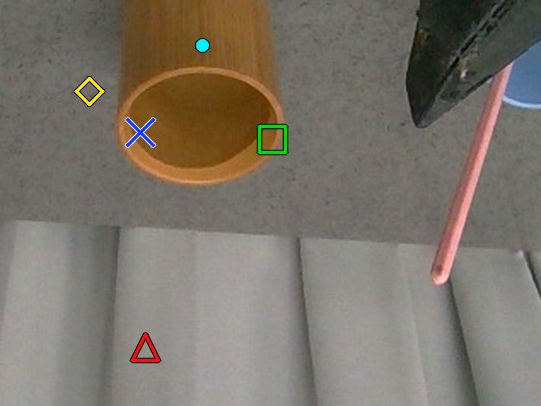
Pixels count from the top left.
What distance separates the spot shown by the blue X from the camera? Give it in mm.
348
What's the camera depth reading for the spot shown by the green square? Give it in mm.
338
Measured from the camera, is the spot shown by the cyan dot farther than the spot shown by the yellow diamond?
No
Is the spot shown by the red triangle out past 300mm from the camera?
Yes
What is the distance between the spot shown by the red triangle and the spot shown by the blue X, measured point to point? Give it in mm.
262
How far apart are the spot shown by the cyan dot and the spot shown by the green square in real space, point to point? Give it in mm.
57
